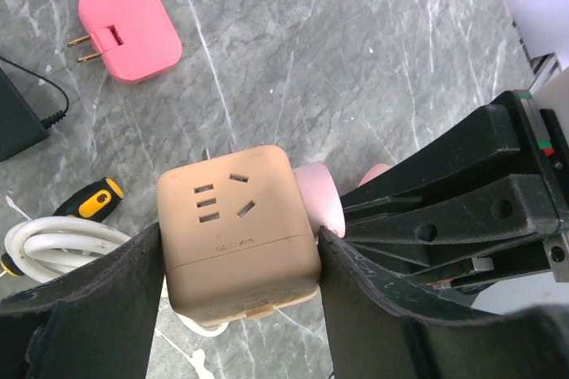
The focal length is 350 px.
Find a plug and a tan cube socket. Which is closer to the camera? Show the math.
Plug: at (126, 22), depth ≈ 24.8 cm
Tan cube socket: at (241, 259), depth ≈ 12.3 cm
Comparison: 12.3 < 24.8
Answer: tan cube socket
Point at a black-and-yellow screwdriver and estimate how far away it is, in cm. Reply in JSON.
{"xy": [92, 202], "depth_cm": 23.1}
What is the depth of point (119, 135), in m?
0.262
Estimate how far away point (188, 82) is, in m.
0.285
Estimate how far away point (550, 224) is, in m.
0.123
